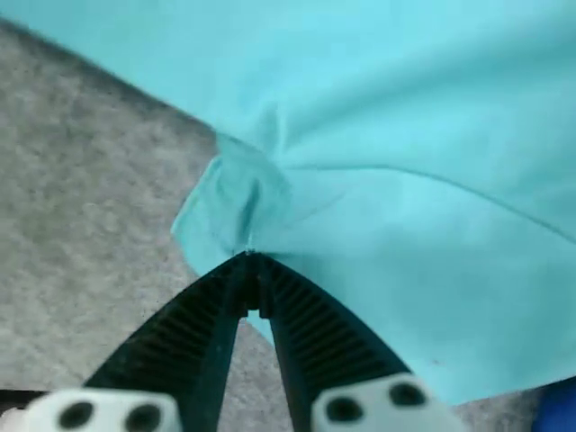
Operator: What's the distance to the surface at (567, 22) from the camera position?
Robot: About 3.7 inches
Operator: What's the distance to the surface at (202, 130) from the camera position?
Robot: About 4.6 inches
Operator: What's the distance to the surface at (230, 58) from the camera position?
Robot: About 4.0 inches
